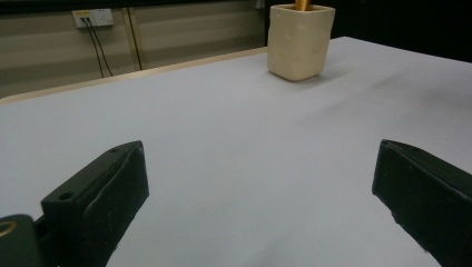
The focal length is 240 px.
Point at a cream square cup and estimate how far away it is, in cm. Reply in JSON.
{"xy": [301, 28], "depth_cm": 35.3}
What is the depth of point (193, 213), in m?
0.19
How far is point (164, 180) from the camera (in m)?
0.22
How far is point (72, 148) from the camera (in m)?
0.26
